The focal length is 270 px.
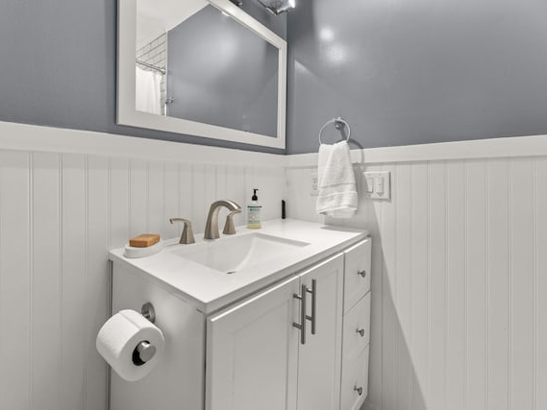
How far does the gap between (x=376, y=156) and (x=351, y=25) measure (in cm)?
64

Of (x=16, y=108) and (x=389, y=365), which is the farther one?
(x=389, y=365)

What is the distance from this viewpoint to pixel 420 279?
3.68 feet

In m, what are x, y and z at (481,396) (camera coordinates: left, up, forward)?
(-0.76, -0.70, 1.02)

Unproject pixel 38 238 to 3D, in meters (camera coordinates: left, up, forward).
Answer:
(0.61, -0.09, 0.69)

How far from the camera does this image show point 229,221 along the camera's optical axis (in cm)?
109

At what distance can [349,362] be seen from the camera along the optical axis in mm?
1027

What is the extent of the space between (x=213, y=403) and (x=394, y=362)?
991 mm

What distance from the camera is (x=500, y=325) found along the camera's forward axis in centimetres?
98

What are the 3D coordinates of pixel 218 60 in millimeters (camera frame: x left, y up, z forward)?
(243, 640, 1186)

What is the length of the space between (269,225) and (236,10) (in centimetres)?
100

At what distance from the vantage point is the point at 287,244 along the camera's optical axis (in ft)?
3.37

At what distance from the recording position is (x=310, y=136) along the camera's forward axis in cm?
142

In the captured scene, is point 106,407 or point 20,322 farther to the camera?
point 106,407

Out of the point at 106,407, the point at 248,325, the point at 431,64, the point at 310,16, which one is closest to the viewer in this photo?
the point at 248,325

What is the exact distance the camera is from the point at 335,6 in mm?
1321

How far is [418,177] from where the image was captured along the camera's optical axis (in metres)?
1.11

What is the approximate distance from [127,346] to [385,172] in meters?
1.10

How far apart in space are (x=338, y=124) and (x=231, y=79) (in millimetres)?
552

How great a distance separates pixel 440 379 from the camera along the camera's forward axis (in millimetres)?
1086

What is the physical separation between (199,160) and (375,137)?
771 millimetres

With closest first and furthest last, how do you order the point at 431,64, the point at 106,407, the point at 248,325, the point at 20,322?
the point at 248,325
the point at 20,322
the point at 106,407
the point at 431,64

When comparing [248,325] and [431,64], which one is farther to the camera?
[431,64]
